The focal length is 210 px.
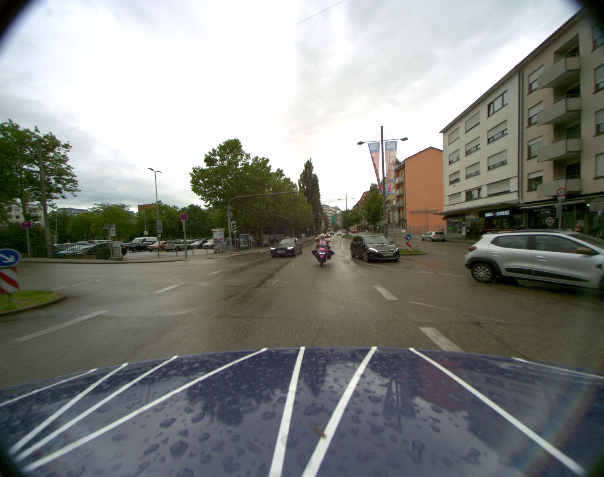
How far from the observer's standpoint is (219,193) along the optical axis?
72.7 feet

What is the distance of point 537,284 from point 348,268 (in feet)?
20.9

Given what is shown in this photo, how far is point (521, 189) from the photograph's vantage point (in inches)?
786

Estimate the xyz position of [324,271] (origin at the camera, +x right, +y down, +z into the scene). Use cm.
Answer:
(102, 147, 1014)

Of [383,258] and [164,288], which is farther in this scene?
[383,258]

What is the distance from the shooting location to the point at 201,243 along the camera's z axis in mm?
37540

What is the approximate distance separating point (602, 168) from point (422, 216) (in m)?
35.2

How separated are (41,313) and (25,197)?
23608mm

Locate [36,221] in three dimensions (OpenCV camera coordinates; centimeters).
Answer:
(-2418, -175, 1923)

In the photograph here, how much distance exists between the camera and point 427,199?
48.2 m

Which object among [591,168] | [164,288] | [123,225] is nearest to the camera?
[164,288]

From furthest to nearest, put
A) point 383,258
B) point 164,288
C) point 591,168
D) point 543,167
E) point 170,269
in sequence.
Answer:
point 543,167
point 591,168
point 170,269
point 383,258
point 164,288

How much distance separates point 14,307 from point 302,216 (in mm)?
44434

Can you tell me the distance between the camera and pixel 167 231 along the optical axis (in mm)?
78160

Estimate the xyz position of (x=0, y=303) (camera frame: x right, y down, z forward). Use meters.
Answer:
(-7.51, 1.56, 5.26)

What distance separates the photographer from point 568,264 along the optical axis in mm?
4712

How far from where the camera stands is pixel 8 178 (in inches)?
643

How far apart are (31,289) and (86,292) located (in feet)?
4.54

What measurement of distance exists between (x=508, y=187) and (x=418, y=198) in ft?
90.9

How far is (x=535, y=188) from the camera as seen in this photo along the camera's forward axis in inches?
750

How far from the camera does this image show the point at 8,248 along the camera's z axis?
59.4 ft

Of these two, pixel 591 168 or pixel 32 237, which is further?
pixel 32 237
